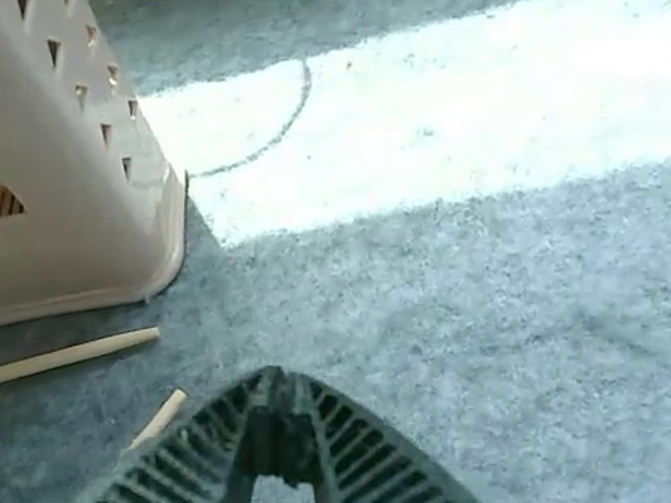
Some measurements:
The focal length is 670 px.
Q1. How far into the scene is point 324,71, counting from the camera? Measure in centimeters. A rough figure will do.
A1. Roughly 30cm

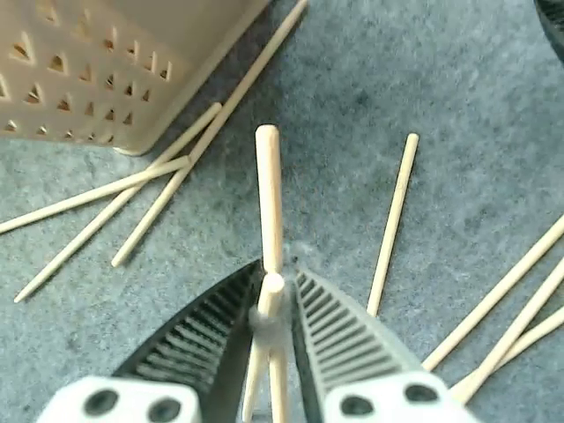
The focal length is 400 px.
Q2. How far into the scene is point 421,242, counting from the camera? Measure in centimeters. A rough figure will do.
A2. Roughly 22cm

